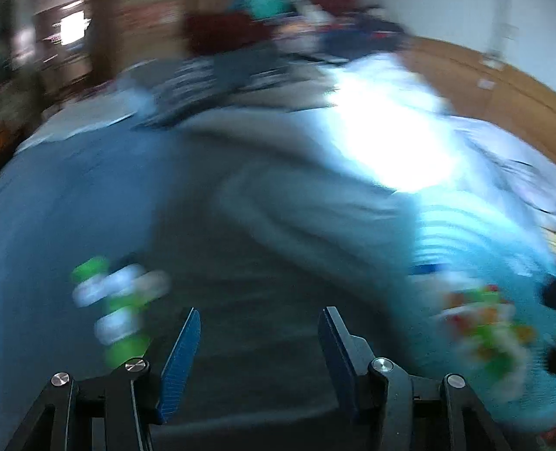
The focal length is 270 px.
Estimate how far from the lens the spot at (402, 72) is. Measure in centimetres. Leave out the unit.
114.3
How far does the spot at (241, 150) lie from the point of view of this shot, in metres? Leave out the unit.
0.584
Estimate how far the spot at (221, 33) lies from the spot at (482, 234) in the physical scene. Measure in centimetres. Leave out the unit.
157.4
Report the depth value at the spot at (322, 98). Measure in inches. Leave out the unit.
30.6
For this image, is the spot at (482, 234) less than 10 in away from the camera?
No
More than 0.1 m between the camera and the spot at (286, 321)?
Yes
